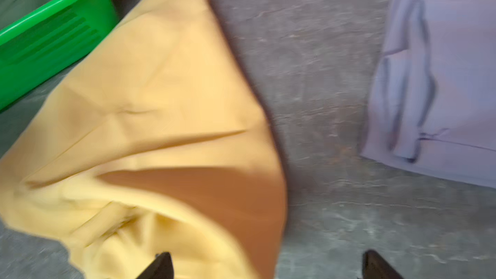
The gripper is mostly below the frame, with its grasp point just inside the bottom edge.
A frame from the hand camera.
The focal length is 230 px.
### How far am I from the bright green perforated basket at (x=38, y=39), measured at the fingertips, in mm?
412 mm

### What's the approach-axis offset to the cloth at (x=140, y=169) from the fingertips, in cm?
13.0 cm

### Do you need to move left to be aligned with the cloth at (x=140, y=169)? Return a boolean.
true

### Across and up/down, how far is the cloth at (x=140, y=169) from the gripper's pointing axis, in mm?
left by 125 mm, down by 44 mm

